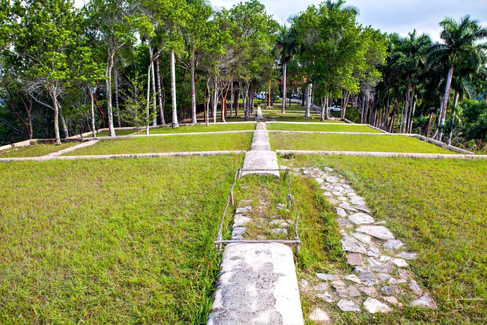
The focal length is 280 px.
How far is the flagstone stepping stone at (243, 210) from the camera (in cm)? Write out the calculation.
Edges: (235, 211), (251, 208)
Real size ~ 25.2 cm
Size in the image = sqrt((251 - 235)**2 + (211 - 208)**2) = 16 px
Distance = focal length * real size / size in the image = 280 * 25.2 / 16 = 441.0 cm
